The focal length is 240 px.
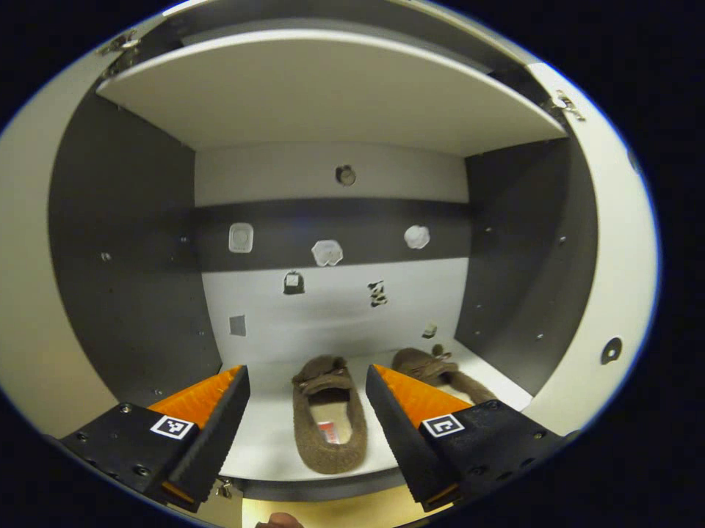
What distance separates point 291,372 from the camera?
1.222ft

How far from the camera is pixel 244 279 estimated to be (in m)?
0.339

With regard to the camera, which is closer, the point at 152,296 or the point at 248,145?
the point at 152,296

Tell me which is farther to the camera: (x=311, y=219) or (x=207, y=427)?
(x=311, y=219)

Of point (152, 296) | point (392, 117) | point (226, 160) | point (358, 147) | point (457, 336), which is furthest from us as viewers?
point (457, 336)

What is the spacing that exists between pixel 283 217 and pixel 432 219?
25.9cm

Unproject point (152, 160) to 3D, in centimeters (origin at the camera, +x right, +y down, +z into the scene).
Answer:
(-21.5, -13.9, 16.7)

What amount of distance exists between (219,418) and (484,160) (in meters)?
0.510

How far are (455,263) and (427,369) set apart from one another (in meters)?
0.246

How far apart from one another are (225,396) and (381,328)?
0.364m

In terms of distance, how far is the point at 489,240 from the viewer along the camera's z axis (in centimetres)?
38.4

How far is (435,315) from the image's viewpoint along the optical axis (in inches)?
18.08

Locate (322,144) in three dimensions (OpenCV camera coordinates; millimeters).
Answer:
(-38, -214, 324)

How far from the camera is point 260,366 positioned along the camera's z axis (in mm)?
377

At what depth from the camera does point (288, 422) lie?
0.252 m

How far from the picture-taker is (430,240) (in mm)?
413

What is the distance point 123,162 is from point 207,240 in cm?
20.5

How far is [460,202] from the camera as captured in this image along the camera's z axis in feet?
1.359

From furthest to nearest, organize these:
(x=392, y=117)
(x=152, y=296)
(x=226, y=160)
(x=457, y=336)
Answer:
(x=457, y=336) > (x=226, y=160) > (x=392, y=117) > (x=152, y=296)

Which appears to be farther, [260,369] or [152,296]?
[260,369]

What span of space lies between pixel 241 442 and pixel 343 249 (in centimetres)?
36.1

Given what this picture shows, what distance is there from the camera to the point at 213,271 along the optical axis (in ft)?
1.058

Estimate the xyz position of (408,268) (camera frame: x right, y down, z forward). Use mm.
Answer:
(101, 8, 413)
